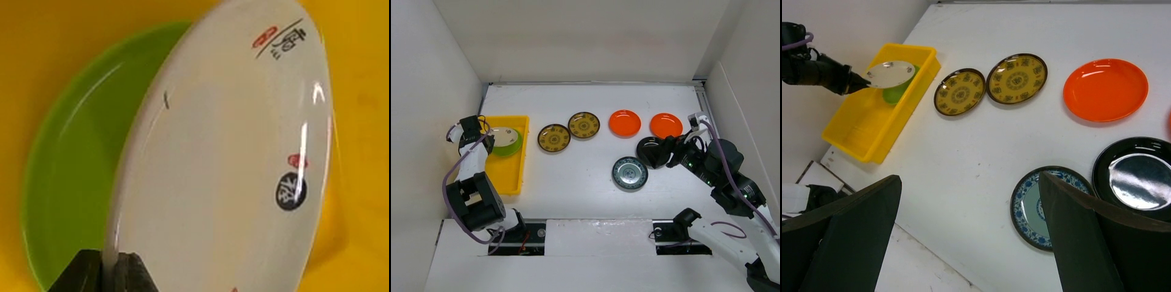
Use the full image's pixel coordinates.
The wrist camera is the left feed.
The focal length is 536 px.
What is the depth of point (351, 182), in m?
0.270
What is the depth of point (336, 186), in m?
0.283
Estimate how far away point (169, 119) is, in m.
0.168
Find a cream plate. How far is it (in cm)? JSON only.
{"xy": [230, 177], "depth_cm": 20.6}
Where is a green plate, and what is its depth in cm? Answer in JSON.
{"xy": [78, 177], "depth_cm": 21.9}
